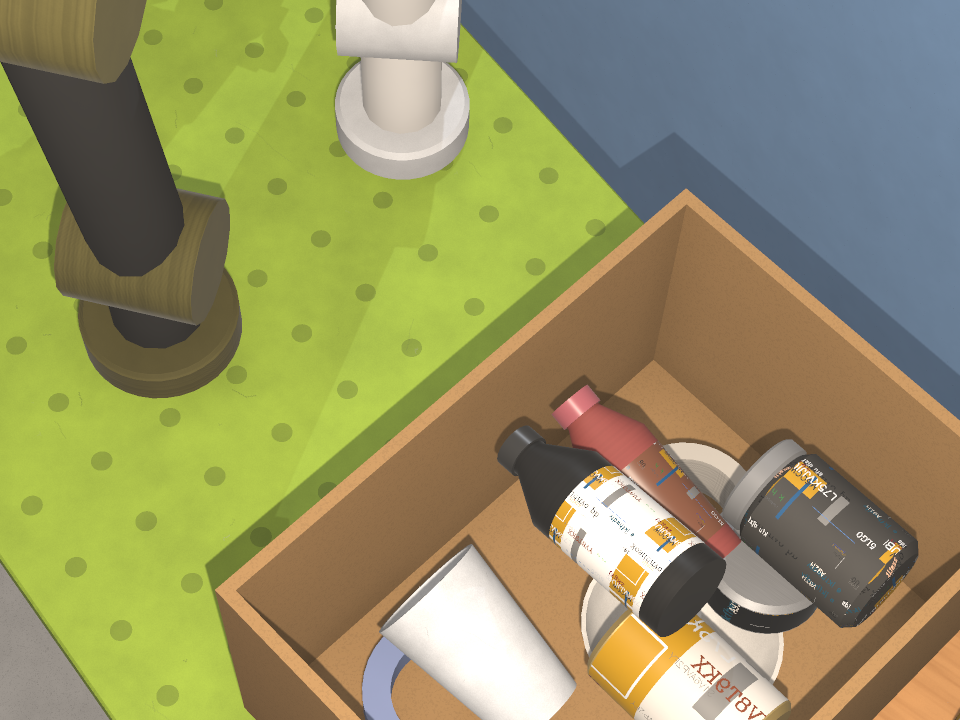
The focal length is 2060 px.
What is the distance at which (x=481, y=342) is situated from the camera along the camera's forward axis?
1525 millimetres

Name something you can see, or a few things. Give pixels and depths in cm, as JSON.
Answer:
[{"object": "bottle", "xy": [614, 531], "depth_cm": 122.3}]

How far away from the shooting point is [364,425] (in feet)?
4.89

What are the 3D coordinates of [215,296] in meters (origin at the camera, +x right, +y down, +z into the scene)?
(-0.186, -0.045, 1.450)

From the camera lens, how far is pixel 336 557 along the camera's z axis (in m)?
1.29

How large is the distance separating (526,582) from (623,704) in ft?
0.61

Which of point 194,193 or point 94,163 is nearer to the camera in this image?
point 94,163

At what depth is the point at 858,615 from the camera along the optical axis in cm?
127.2

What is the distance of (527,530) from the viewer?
57.16 inches

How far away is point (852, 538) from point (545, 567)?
0.26 meters

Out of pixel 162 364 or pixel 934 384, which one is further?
pixel 934 384

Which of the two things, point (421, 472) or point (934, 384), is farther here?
point (934, 384)

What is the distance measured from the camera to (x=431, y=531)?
1401 millimetres

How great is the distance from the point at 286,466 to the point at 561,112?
953 millimetres

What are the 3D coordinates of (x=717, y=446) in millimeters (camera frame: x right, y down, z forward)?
(171, 62, 1485)

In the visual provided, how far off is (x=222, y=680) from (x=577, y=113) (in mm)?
1058

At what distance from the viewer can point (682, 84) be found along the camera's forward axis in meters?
2.04

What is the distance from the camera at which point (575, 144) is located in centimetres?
234.5
